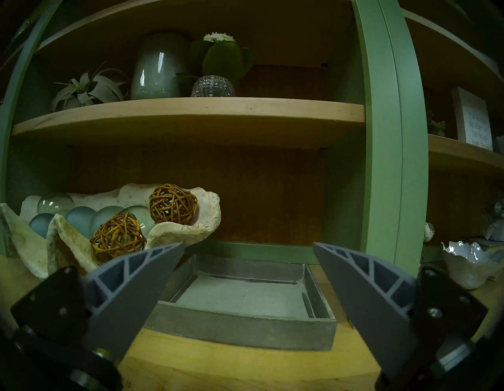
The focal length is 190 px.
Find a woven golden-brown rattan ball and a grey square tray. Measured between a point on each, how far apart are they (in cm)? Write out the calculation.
Woven golden-brown rattan ball: at (174, 204), depth ≈ 31.0 cm
Grey square tray: at (268, 304), depth ≈ 33.8 cm
Offset across the image ≈ 24.6 cm
Depth offset = 33.8 - 31.0 = 2.8 cm
Distance = √(offset across the image² + depth offset²) = √(24.6² + 2.8²) = 24.8 cm
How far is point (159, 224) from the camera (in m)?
0.273
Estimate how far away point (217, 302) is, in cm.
34.1
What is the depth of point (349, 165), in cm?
39.6
